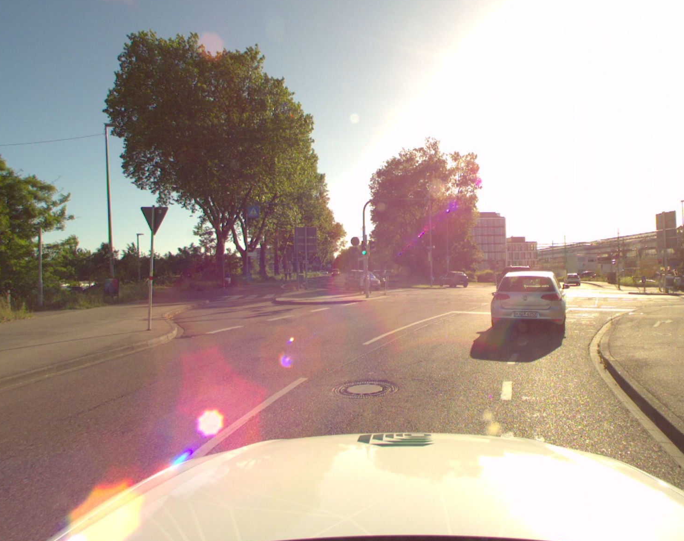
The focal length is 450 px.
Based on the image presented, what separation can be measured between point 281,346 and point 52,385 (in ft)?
12.3

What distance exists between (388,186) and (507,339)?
5570cm

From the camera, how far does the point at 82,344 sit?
32.4ft

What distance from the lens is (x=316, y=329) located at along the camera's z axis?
11.8 m

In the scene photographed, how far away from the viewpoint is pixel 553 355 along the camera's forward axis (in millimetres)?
7357

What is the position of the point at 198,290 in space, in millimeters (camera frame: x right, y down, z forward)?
(-10441, 1463, 34935)

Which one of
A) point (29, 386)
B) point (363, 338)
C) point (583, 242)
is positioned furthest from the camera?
point (583, 242)

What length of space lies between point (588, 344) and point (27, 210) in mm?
21868

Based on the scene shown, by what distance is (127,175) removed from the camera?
4787 cm

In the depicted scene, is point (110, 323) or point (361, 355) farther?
point (110, 323)

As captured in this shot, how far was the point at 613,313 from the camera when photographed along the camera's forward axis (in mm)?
13475

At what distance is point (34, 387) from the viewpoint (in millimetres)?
6804

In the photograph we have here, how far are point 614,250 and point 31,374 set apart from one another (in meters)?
63.5

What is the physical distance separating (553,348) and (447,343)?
6.53 feet

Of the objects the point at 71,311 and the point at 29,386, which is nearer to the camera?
the point at 29,386

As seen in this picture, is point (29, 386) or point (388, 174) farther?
point (388, 174)

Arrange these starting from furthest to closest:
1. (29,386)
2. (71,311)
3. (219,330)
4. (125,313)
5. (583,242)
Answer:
(583,242) → (71,311) → (125,313) → (219,330) → (29,386)

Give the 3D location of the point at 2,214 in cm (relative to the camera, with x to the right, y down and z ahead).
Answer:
(-1327, -220, 1934)

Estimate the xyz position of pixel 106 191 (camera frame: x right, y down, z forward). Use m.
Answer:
(-11.25, -3.80, 23.20)

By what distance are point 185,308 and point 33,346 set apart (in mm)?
10632

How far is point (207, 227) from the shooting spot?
45.8 metres

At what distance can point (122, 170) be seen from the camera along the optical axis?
47681mm

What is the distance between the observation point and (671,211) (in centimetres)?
2946
